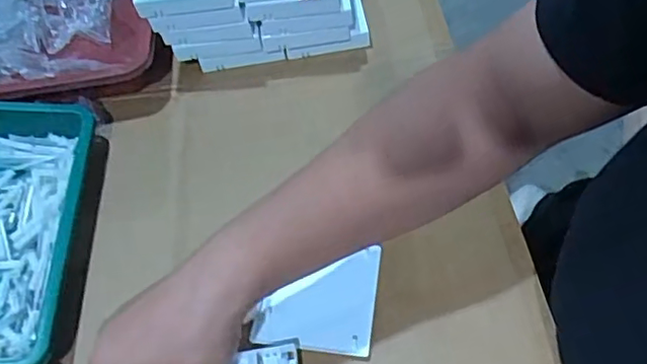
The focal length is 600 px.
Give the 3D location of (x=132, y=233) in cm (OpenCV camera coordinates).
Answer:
(-16.8, 4.5, 53.9)

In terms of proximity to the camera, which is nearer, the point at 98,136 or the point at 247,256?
the point at 247,256

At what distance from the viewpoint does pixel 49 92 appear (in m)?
0.55

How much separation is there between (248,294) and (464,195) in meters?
0.15

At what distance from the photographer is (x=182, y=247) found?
54.0cm

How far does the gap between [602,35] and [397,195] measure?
0.477 ft

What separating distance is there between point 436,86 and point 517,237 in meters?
0.17

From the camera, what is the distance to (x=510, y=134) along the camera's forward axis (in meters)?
0.36

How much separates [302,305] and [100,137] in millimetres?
262

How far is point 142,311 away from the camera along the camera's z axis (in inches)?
14.28

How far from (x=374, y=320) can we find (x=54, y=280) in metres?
0.25

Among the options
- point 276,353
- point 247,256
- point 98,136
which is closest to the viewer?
point 247,256

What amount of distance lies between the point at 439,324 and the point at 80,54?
18.06 inches

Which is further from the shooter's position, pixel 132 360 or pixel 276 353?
pixel 276 353

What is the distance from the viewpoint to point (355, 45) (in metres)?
0.60

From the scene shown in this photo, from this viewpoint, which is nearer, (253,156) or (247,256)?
(247,256)

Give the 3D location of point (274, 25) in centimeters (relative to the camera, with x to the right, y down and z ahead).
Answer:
(-4.6, -14.9, 56.0)

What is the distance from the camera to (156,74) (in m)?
0.59

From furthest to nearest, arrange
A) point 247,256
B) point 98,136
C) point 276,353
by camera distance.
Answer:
point 98,136 → point 276,353 → point 247,256

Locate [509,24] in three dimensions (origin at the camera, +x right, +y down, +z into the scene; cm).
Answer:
(12.1, -10.2, 37.6)

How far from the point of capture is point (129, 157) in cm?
56.3

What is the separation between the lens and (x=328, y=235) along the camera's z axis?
367 mm

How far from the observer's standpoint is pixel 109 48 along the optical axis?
2.100 feet
